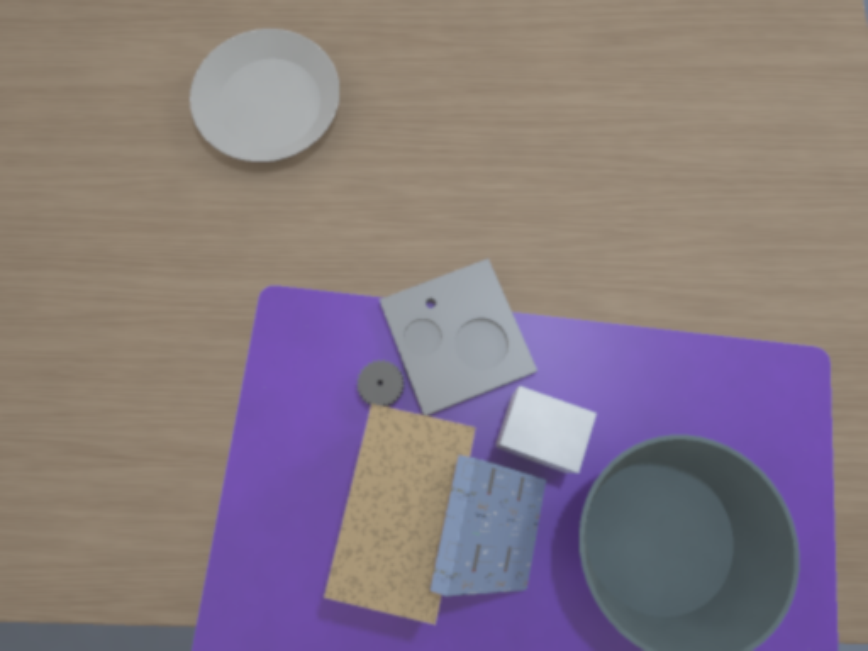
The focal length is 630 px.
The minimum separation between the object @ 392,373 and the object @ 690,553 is 17.8 cm.
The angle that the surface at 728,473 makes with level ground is 76 degrees.
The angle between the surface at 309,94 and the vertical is 89 degrees.
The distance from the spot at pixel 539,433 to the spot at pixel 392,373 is 13.9 cm.
